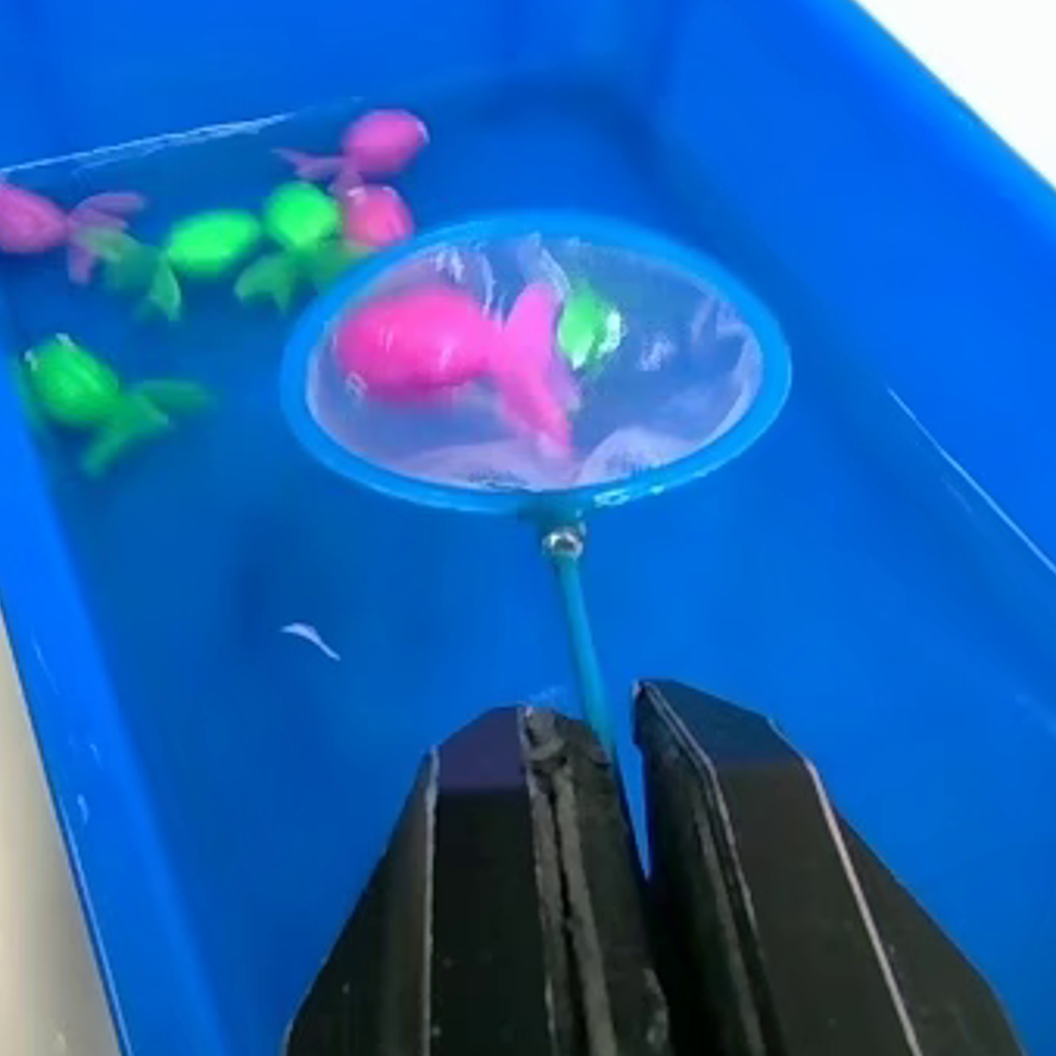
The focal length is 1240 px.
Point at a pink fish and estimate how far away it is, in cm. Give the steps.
Pixel: (415, 347)
Opposite edges: (344, 369), (568, 369)
Span in the image = 568 − 344 = 224 px
Real span ≈ 3.5 cm
Depth = focal length × real span ÷ span in the image = 1240 × 3.5 ÷ 224 = 19.4 cm
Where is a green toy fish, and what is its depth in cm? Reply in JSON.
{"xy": [76, 394], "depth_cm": 25.3}
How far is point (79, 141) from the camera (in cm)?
27.8
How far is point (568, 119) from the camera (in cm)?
33.0
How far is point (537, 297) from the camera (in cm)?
19.9
